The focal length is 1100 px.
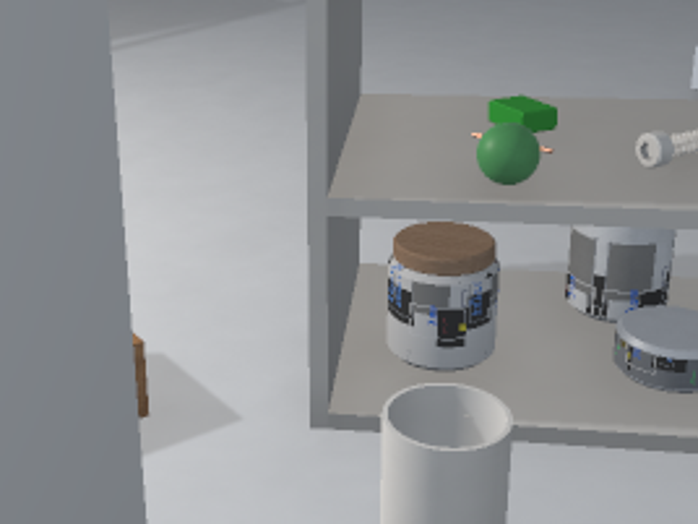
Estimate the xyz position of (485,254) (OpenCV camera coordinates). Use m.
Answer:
(0.102, -0.006, 0.838)

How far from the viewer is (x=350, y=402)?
0.820 metres

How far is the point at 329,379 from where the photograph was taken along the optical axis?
80.7cm

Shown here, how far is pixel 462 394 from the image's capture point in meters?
0.647

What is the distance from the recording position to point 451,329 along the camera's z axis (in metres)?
0.845

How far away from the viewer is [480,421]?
0.647m

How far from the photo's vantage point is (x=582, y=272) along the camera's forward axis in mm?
941

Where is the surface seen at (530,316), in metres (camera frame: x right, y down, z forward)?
(0.154, 0.046, 0.955)

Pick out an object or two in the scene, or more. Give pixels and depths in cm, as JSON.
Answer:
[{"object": "ball", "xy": [509, 152], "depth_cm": 73.7}, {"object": "bolt", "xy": [683, 144], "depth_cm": 80.0}, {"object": "can", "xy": [673, 348], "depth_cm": 83.0}, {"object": "mug", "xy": [444, 501], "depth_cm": 59.7}]

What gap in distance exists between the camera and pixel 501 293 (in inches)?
39.30

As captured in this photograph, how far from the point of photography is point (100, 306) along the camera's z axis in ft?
1.155
